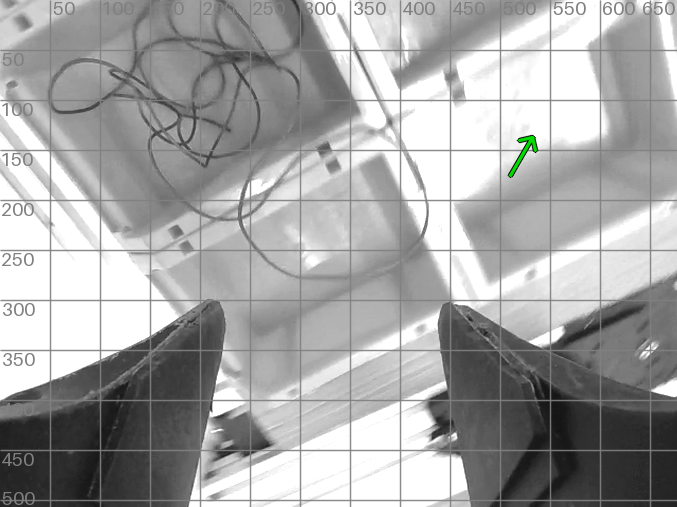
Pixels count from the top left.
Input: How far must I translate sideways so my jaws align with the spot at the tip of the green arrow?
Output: Roughly 131 millimeters right.
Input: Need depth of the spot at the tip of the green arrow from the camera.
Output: 312 millimeters from the camera.
